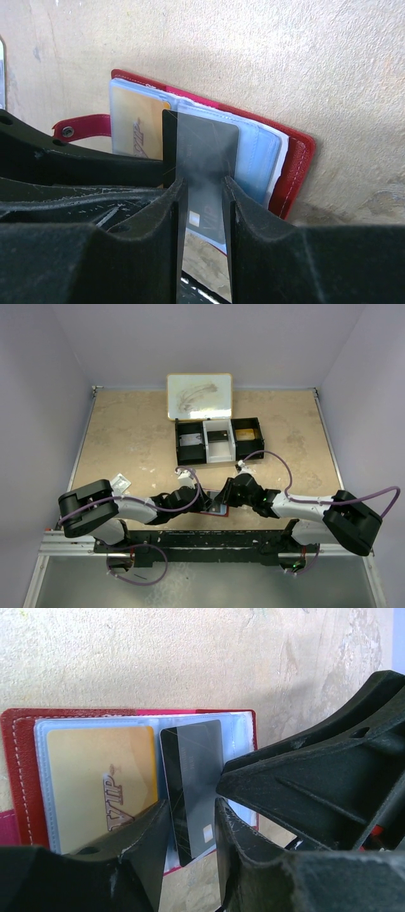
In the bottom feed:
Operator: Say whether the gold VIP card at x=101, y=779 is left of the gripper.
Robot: Yes.
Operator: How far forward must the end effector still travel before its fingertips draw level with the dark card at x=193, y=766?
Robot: Approximately 20 millimeters.
